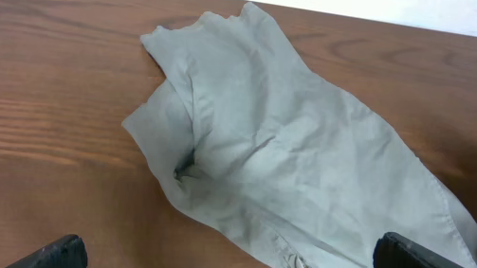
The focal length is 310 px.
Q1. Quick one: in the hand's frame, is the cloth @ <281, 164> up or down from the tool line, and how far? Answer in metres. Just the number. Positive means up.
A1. -0.12

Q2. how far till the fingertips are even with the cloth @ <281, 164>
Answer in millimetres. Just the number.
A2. 254

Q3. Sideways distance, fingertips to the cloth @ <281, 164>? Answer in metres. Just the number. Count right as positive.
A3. 0.06

